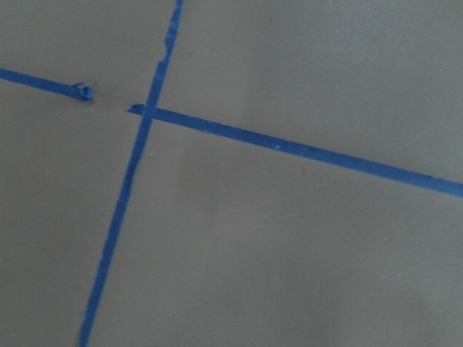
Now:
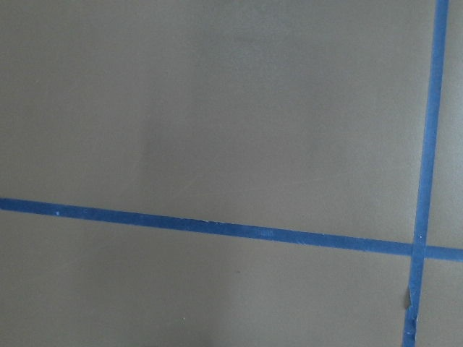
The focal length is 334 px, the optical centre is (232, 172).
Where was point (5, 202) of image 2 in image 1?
[226, 129]
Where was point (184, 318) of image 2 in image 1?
[396, 276]
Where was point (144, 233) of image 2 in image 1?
[364, 180]
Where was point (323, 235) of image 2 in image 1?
out of view
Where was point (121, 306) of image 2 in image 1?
[329, 251]
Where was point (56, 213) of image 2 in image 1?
[276, 147]
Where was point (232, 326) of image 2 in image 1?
[450, 295]
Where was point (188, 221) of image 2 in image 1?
[414, 175]
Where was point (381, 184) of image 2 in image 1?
out of view
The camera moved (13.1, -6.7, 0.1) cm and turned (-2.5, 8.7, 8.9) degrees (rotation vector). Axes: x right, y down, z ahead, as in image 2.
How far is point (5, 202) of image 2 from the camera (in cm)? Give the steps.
Same point in image 1: (226, 129)
Lens distortion: small
Without the rotation = (226, 129) rotated by (2.5, -8.7, -8.9) degrees = (167, 119)
Shift in x = 167 - 5 = 162 px
Pixels from centre = 167 - 232 = -65 px
Depth = (focal length · move right - pixels from centre · move ahead) / shift = (334 · 13.1 - (-65) · 0.1) / 162 = (4375.4 - (-6.5)) / 162 = 4381.9 / 162 = 27.0 cm
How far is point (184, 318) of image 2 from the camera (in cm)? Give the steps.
Same point in image 1: (396, 276)
Lens distortion: small
Without the rotation = (396, 276) rotated by (2.5, -8.7, -8.9) degrees = (348, 234)
Shift in x = 348 - 184 = 164 px
Pixels from centre = 348 - 232 = 116 px
Depth = (focal length · move right - pixels from centre · move ahead) / shift = (334 · 13.1 - 116 · 0.1) / 164 = (4375.4 - 11.6) / 164 = 4363.8 / 164 = 26.6 cm
